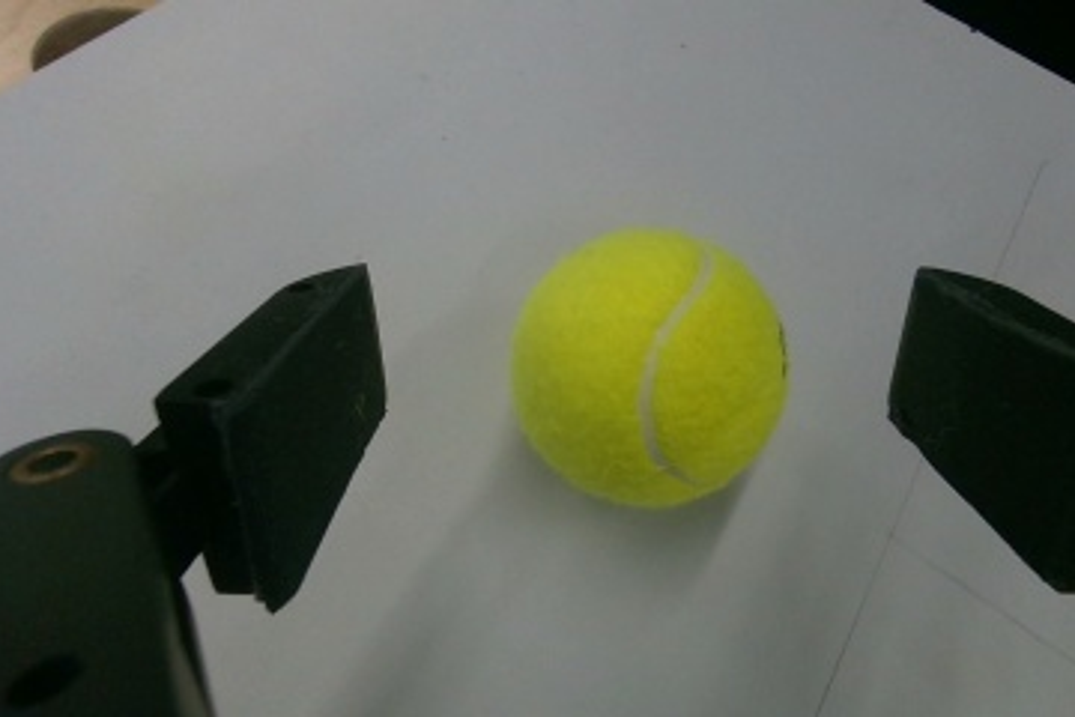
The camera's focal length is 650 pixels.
the tennis ball span across:
63 mm
the tennis ball z distance from camera:
131 mm
